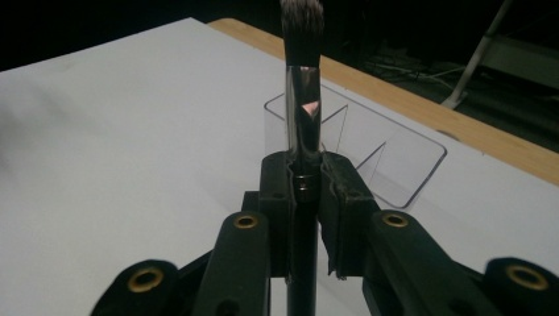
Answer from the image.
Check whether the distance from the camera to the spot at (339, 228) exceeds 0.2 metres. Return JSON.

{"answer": false}

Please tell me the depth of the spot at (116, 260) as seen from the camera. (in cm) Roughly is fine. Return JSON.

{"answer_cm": 24}

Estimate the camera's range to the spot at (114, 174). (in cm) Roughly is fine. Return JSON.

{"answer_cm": 30}

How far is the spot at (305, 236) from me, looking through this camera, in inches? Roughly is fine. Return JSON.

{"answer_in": 4}

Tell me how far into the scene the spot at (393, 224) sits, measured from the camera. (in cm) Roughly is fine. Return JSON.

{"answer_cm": 7}

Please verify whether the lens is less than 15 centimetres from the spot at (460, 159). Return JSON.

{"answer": false}

